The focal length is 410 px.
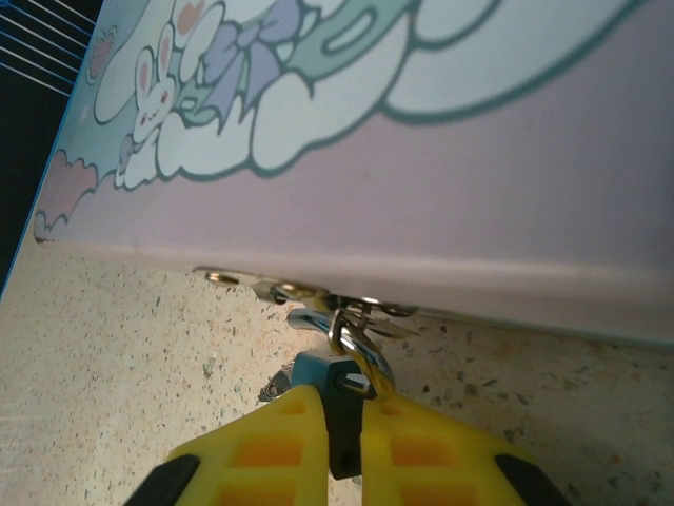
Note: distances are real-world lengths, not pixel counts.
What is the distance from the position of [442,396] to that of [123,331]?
0.643 ft

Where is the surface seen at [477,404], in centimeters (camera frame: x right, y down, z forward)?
(3.2, 3.4, 9.4)

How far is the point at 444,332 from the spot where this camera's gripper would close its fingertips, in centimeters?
3.2

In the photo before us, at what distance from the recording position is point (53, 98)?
55.2 cm

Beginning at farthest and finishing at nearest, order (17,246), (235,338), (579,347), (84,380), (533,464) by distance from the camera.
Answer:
(17,246)
(84,380)
(235,338)
(579,347)
(533,464)

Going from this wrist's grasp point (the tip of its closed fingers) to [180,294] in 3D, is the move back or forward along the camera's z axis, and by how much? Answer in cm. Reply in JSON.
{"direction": "forward", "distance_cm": 10.4}

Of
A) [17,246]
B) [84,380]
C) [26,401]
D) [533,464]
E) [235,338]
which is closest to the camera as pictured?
[533,464]

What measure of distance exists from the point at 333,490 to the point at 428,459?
5.4 cm

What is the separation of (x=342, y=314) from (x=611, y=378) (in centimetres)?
5.3

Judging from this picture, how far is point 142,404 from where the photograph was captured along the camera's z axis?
0.195 meters

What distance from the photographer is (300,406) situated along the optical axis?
8.2cm

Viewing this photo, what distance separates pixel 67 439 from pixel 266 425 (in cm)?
23.9

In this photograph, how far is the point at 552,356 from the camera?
0.282 feet

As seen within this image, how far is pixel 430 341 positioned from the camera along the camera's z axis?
10.5cm

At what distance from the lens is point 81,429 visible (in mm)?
233

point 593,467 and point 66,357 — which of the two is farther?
point 66,357

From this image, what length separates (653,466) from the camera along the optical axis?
0.234 ft

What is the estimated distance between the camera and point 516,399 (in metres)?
0.089

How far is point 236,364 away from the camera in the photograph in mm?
155

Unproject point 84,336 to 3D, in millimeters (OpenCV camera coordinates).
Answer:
(-166, 52, 268)

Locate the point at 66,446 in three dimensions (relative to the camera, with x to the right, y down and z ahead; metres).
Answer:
(-0.161, 0.112, 0.242)

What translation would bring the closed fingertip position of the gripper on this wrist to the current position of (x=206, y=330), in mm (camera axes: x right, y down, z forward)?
(-57, -4, 81)

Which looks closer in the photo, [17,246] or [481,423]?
[481,423]

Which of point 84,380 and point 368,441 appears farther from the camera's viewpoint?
point 84,380

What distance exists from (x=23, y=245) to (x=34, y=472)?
0.311 m

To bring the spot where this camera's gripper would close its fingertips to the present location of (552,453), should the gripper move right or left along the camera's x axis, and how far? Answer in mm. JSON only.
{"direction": "right", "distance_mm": 41}

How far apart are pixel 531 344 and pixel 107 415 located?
0.217 metres
